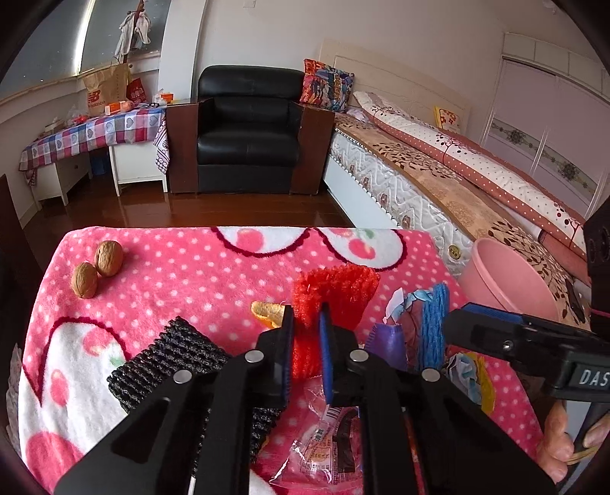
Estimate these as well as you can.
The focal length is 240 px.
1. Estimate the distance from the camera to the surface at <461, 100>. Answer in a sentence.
I'd estimate 170.5 cm.
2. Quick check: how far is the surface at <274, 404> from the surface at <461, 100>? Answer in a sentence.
I get 287.5 cm.
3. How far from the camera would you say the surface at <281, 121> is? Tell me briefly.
About 140.2 cm.
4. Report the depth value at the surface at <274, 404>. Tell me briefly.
About 6.4 cm.
